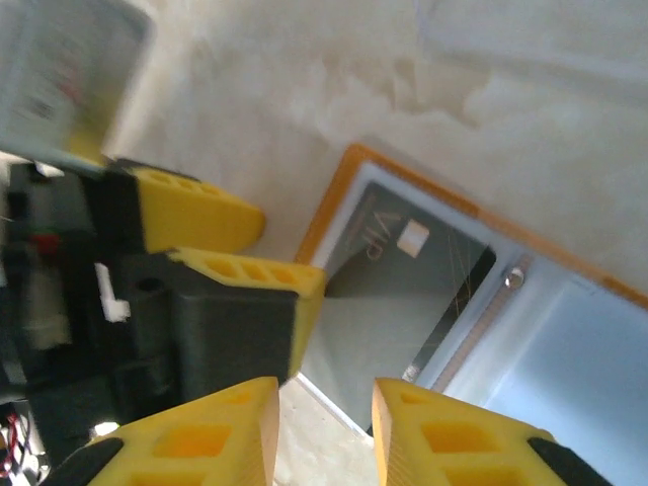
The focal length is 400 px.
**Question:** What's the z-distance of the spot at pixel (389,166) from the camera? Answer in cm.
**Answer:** About 16.4 cm

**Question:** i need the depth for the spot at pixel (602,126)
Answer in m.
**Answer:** About 0.125 m

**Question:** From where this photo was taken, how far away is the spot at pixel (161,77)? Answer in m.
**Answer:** About 0.249 m

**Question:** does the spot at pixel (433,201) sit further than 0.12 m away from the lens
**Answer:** Yep

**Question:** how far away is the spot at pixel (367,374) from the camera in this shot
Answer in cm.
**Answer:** About 16.6 cm

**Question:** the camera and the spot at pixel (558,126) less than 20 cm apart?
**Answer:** Yep

